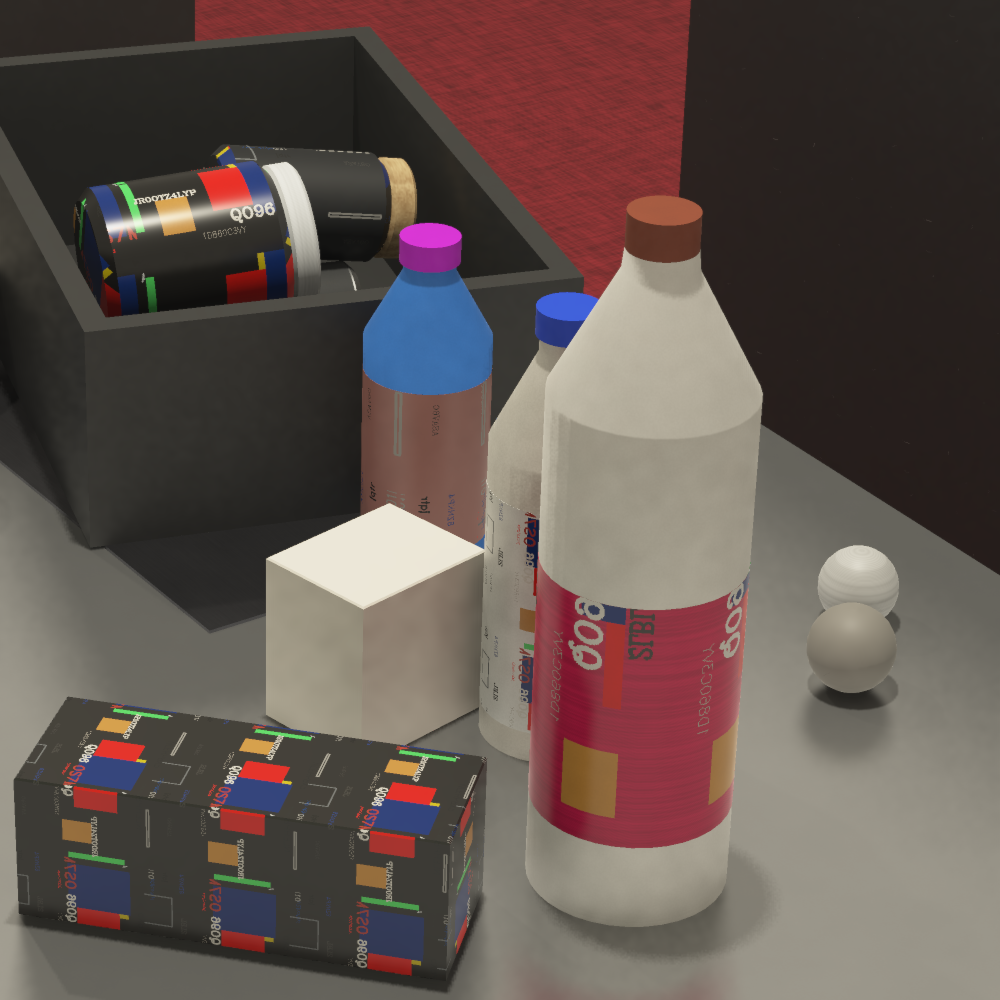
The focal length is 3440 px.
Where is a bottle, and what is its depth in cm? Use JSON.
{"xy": [428, 390], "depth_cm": 166.5}
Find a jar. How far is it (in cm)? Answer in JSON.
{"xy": [198, 239], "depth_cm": 178.0}
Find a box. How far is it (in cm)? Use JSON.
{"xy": [251, 837], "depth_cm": 140.8}
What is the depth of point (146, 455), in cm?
172.1
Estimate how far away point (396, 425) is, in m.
1.68
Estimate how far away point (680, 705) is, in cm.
141.1
